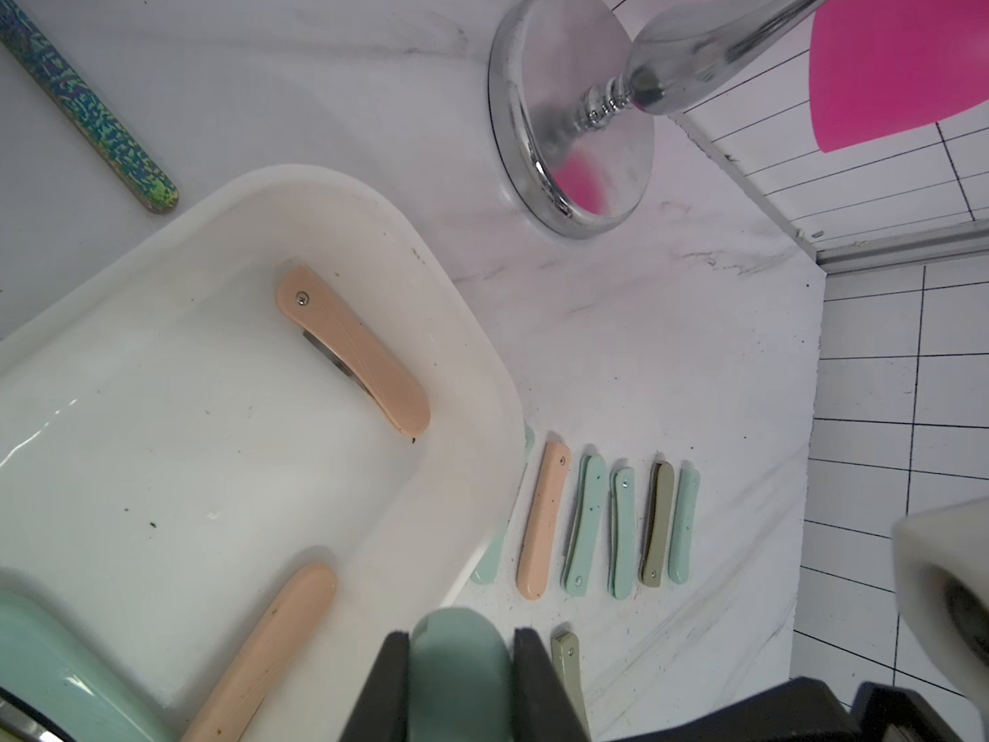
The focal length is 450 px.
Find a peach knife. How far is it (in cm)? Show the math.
Position in the image: (353, 355)
Opposite edges: (283, 276), (429, 425)
Apparent span = sqrt((429 - 283)^2 + (425 - 276)^2) = 209 px
Physical span ≈ 10.2 cm
Distance from the camera = focal length * physical span / apparent span = 450 * 10.2 / 209 = 22.0 cm
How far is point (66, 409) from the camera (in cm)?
16.4
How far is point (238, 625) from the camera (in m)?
0.202
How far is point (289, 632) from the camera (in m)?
0.203
